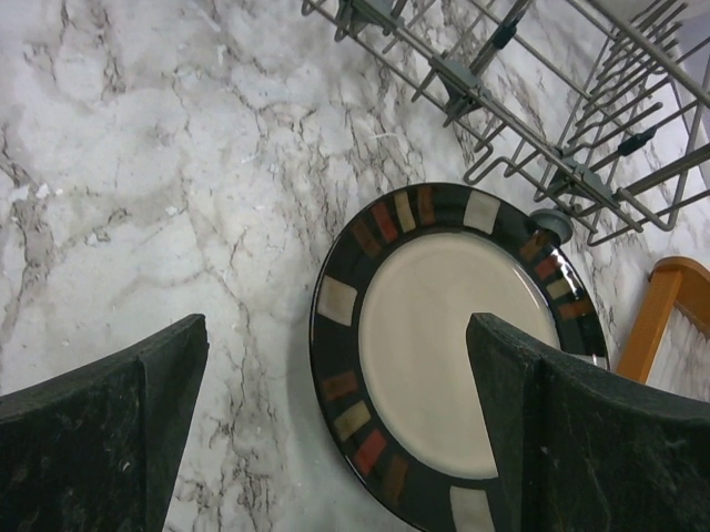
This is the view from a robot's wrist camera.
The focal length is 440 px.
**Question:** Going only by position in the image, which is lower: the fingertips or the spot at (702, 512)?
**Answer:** In the image, the spot at (702, 512) appears lower than the fingertips.

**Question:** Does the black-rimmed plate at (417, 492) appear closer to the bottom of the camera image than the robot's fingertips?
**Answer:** Yes.

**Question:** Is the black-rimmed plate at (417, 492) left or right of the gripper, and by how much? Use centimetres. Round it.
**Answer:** Should be 4 cm to the right.

